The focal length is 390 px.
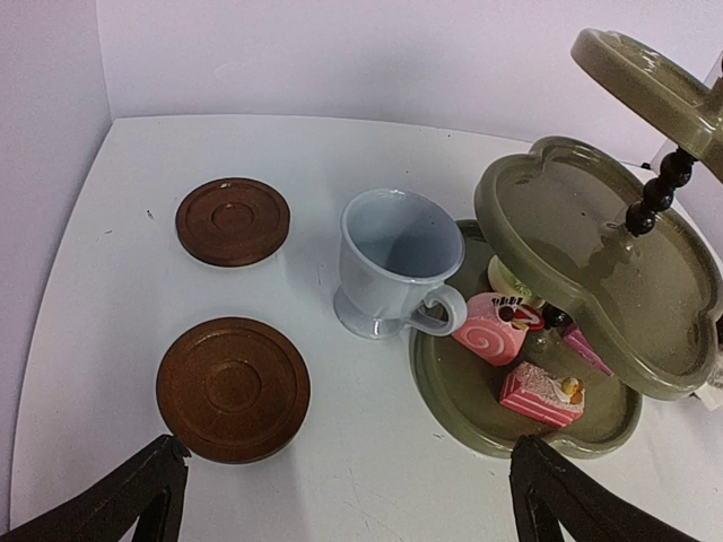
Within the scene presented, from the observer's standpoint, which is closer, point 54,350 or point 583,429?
point 54,350

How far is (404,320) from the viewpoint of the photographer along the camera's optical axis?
0.284 meters

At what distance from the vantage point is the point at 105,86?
16.18 inches

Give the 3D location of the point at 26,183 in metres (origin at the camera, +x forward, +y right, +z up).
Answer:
(0.241, -0.276, 0.068)

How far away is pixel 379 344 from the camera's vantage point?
30.5cm

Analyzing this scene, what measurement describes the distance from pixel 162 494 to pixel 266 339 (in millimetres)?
201

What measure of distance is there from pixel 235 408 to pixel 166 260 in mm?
152

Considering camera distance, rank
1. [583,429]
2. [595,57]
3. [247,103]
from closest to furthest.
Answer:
[595,57] < [583,429] < [247,103]

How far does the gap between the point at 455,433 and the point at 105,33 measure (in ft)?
1.910

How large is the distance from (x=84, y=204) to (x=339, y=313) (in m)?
0.292

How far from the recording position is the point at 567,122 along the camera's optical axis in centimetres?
59.7

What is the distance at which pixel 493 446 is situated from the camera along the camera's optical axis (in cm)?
25.4

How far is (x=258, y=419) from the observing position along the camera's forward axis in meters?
0.240

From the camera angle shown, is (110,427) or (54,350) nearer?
(110,427)

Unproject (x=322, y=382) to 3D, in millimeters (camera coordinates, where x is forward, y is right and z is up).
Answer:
(276, -21, -88)

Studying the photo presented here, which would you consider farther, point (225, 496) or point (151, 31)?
point (151, 31)

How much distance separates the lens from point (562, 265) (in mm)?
212

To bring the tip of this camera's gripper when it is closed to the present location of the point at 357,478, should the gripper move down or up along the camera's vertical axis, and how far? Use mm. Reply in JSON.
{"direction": "down", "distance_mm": 93}

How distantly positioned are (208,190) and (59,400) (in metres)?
0.241

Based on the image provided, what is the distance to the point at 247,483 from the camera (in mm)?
217

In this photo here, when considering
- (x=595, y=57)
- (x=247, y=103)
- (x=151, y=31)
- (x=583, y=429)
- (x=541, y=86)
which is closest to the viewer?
(x=595, y=57)

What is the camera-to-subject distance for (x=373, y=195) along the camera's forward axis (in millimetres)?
275

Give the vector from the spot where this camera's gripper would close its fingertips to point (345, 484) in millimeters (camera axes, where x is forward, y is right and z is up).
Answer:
(136, -3, -96)

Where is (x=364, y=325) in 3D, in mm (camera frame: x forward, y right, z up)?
(303, 11, -50)

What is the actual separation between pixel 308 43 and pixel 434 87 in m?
0.197

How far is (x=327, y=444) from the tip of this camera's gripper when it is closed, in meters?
0.170

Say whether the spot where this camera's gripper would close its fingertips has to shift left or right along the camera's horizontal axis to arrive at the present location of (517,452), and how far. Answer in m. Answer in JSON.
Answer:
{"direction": "right", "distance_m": 0.046}
